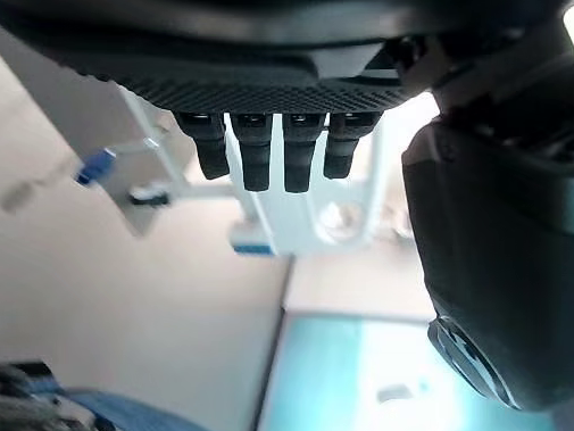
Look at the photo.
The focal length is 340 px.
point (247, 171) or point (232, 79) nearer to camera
That's point (232, 79).
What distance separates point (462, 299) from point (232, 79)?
Looks like 6.2 centimeters.
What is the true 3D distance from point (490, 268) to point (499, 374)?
It's about 2.7 centimeters.
